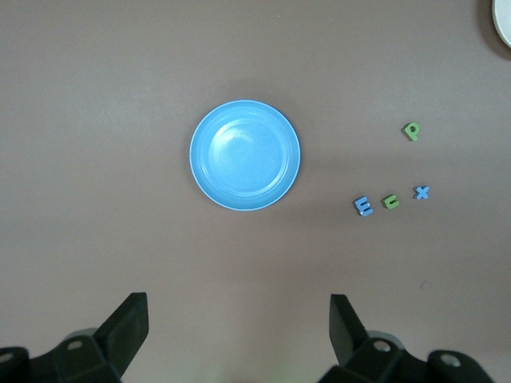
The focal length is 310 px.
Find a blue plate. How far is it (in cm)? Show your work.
Pixel: (245, 147)
Opposite edges: (245, 100), (245, 210)
Span in pixels = 210 - 100 = 110 px
True span: about 19.9 cm
Depth = focal length * true span / span in pixels = 310 * 19.9 / 110 = 56.1 cm
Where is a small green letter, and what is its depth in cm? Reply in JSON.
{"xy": [412, 128], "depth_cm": 58.3}
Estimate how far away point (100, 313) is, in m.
0.637
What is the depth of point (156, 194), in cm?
59.1
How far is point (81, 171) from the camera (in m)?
0.578
